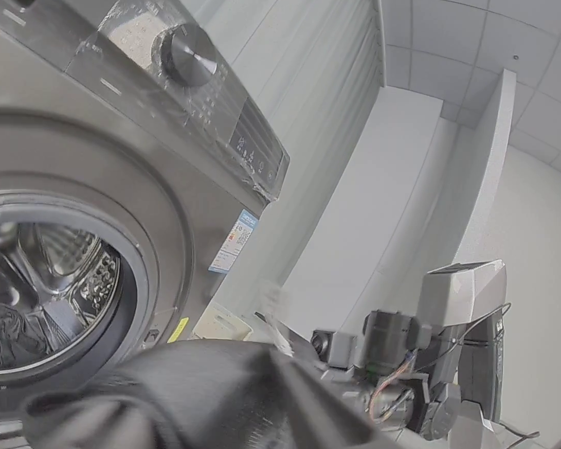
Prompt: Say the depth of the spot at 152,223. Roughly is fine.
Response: 28 cm

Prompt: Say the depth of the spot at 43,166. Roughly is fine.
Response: 15 cm

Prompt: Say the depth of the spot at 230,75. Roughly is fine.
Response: 28 cm

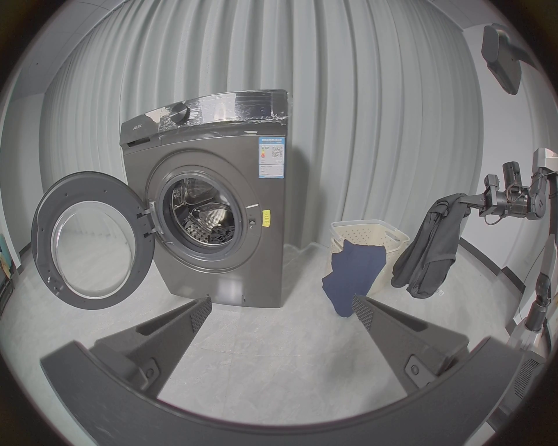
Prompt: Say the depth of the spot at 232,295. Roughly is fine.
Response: 62 cm

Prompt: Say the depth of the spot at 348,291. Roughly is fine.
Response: 55 cm

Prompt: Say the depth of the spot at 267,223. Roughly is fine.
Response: 46 cm

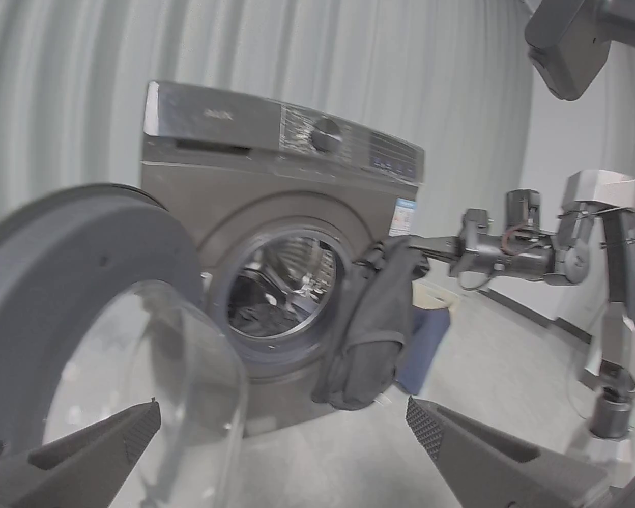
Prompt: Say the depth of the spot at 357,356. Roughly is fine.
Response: 38 cm

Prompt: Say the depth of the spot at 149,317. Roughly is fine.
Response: 20 cm

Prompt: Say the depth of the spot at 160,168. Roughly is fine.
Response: 34 cm

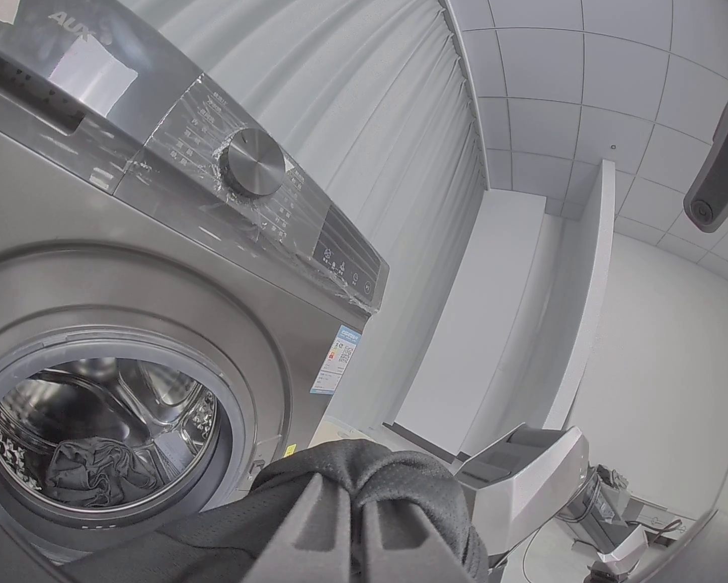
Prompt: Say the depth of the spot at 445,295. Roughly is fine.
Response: 252 cm

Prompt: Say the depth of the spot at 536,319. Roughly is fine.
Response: 236 cm

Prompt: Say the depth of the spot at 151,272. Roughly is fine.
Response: 17 cm

